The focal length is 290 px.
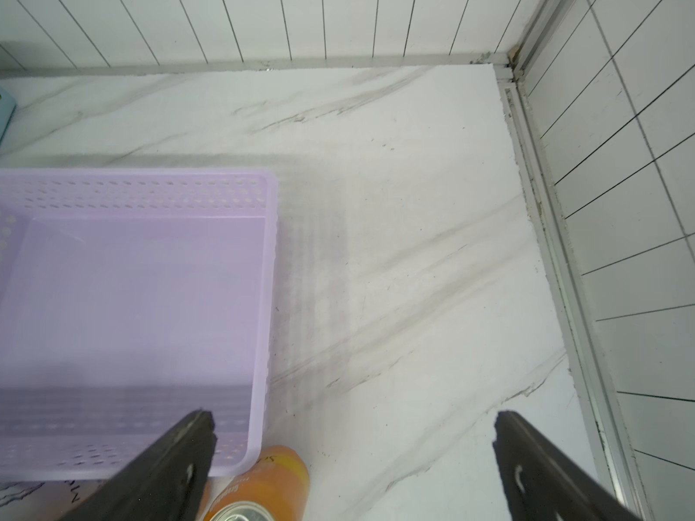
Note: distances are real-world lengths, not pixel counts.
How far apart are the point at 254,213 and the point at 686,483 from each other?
530 millimetres

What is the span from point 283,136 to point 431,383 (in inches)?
14.01

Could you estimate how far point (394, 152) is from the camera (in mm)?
409

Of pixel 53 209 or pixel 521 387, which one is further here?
pixel 53 209

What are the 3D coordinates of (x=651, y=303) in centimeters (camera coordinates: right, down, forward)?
(32.9, 4.3, 30.7)

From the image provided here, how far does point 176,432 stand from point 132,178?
1.016 ft

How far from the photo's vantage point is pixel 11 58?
0.446m

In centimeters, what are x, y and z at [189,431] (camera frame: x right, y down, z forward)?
(-4.5, 4.6, 8.5)

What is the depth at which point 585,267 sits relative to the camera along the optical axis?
39.4cm

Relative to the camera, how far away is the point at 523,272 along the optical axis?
36.3 cm

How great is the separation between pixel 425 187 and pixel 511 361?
22.5 centimetres

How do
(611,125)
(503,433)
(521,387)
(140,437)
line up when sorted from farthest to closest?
(611,125), (521,387), (140,437), (503,433)

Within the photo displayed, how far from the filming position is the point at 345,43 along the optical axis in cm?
45.0

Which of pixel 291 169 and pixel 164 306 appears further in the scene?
pixel 291 169

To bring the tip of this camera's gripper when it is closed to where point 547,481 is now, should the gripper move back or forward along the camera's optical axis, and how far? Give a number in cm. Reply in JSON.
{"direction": "back", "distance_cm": 2.8}

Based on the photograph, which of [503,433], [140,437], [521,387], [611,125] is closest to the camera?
[503,433]

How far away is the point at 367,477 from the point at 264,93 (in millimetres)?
479

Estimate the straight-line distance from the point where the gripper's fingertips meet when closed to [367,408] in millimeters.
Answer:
239

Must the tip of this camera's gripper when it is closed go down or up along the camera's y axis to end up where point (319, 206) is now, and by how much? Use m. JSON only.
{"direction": "up", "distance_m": 0.117}

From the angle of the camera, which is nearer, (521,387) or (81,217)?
(521,387)

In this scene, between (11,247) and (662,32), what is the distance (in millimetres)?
745

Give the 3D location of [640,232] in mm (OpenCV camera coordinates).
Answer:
(330, -30, 321)

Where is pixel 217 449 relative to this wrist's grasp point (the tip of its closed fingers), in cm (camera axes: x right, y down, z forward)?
(-12.1, 11.0, 17.4)

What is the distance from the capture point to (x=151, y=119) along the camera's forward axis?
42.1 centimetres

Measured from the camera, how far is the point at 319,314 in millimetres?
340

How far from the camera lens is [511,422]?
3.38 inches

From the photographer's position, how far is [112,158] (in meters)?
0.400
